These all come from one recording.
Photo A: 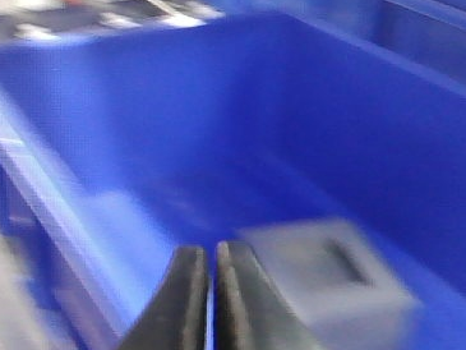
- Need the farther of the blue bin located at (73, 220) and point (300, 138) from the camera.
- Point (300, 138).
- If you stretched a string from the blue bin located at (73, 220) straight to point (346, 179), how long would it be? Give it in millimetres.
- About 375 mm.
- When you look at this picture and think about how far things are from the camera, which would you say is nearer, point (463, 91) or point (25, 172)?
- Point (25, 172).
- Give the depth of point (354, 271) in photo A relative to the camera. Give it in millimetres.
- About 452 mm.
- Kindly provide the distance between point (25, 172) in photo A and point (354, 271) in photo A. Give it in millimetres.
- About 234 mm.
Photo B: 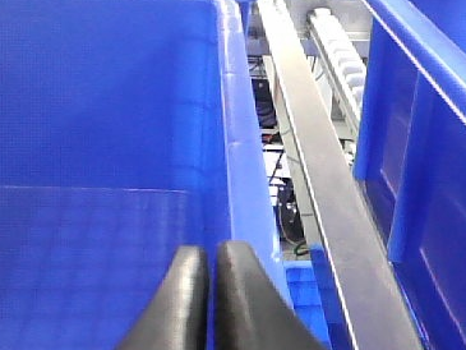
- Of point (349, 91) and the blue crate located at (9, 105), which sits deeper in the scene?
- Point (349, 91).
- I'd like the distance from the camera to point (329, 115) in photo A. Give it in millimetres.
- About 641 mm.
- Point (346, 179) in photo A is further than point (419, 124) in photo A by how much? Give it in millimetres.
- About 92 mm.
